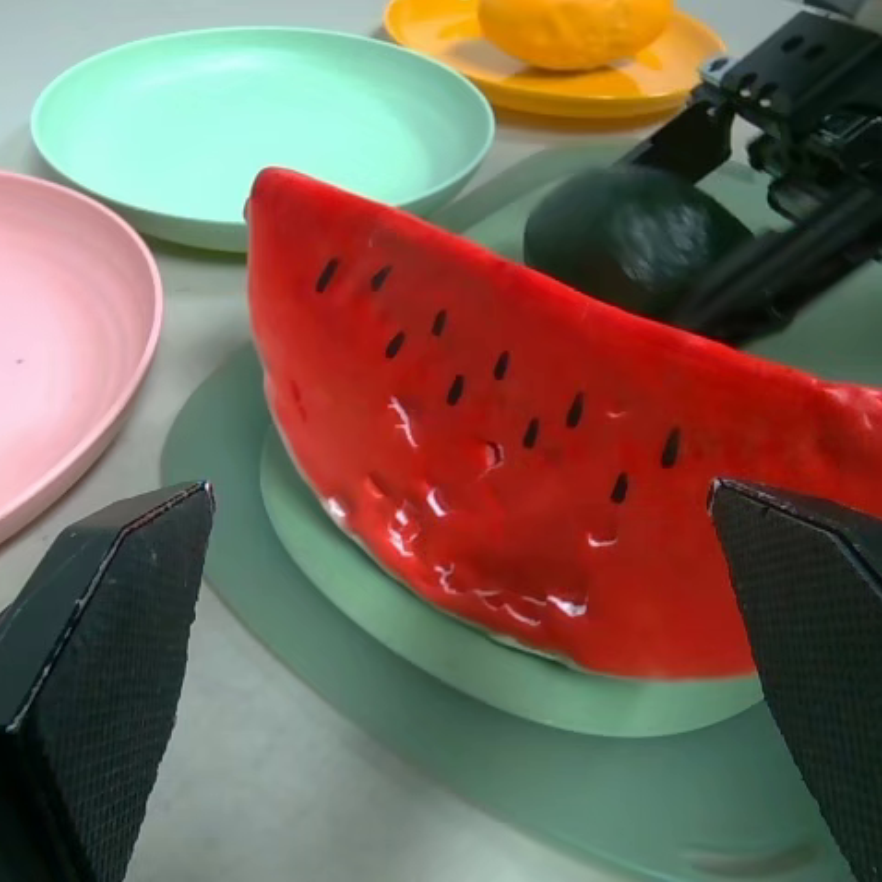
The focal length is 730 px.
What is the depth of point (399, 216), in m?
0.14
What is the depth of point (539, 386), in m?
0.14
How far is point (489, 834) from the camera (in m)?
0.15
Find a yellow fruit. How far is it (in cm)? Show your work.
Pixel: (547, 32)
Edge pixels: (484, 33), (659, 33)
Apparent size = 659 - 484 = 175 px
Physical size ≈ 9.4 cm
Depth = focal length · physical size / apparent size = 730 · 9.4 / 175 = 39.2 cm
